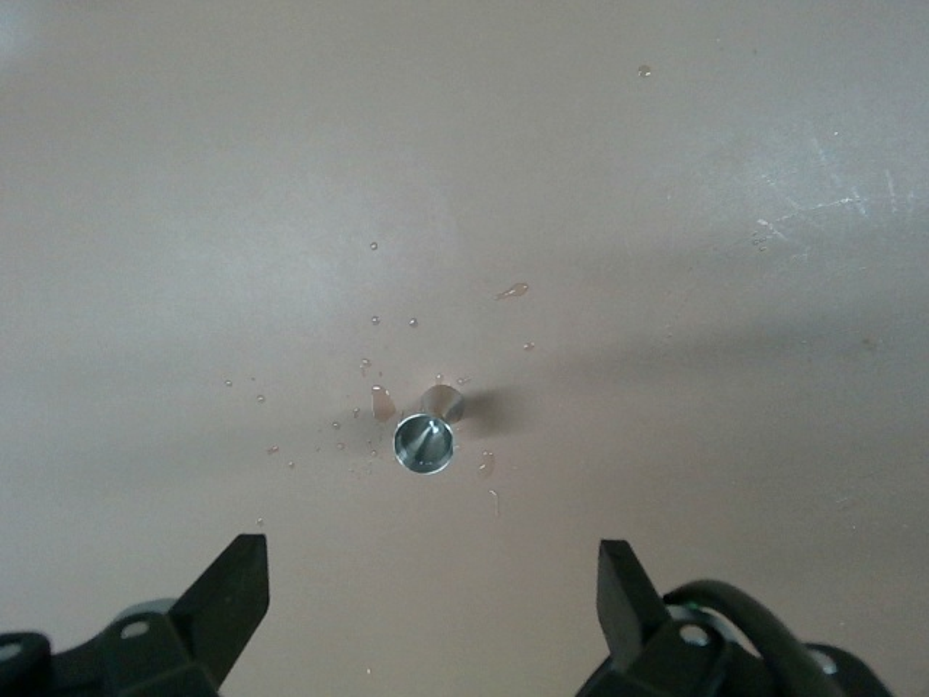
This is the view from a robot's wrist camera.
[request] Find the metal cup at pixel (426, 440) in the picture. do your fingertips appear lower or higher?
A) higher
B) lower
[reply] B
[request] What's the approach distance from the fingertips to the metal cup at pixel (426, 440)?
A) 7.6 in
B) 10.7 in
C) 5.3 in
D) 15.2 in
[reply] B
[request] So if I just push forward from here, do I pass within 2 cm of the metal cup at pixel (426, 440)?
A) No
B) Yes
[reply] A
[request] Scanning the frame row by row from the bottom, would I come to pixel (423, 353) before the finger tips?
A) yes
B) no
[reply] B
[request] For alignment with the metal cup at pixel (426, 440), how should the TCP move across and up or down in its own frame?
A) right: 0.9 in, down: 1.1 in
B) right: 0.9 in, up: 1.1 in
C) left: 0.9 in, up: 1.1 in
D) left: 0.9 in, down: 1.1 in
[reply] D
